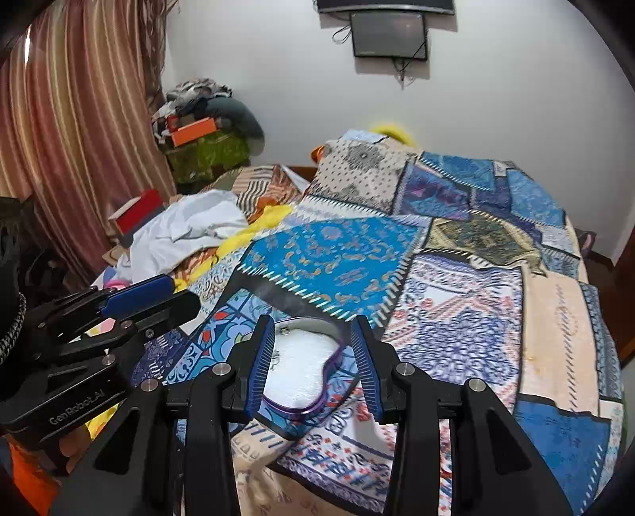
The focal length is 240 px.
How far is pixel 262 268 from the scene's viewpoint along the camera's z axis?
334mm

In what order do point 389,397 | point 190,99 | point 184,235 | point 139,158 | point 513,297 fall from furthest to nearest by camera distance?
1. point 139,158
2. point 190,99
3. point 184,235
4. point 513,297
5. point 389,397

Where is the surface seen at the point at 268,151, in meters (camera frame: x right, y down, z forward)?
(-0.298, -0.820, 1.667)

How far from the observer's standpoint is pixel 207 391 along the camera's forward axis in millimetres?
66

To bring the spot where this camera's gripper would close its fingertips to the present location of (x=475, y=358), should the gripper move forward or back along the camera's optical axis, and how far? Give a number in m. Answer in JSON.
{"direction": "forward", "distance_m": 0.043}

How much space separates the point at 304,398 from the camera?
0.19 metres

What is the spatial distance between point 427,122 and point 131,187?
6.457 ft

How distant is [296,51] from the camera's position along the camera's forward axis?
1079mm

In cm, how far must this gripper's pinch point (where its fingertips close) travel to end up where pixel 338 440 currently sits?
10.0

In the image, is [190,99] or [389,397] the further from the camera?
[190,99]

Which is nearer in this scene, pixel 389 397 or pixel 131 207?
pixel 389 397

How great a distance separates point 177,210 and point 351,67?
47.10 inches

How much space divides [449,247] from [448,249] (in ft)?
0.11

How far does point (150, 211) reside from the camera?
0.98 meters

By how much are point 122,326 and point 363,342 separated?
0.11 metres

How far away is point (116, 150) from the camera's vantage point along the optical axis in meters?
1.17

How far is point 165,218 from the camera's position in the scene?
0.75 m

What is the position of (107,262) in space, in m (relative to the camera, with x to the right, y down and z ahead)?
(-0.990, 0.000, 0.903)

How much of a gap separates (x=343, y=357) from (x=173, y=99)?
6.515 feet

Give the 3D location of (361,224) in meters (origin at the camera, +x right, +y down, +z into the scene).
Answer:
(0.092, -0.066, 0.420)

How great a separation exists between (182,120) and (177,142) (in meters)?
0.16

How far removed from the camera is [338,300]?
301mm

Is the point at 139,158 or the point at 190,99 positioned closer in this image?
the point at 190,99

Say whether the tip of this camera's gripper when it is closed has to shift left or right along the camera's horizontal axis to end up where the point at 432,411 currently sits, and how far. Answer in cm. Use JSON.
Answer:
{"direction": "right", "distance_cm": 3.5}

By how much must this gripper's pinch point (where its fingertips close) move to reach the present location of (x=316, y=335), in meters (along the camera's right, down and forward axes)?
(0.007, 0.038, 0.114)

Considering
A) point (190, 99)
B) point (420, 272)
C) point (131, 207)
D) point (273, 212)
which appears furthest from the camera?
point (190, 99)

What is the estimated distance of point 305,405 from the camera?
179mm
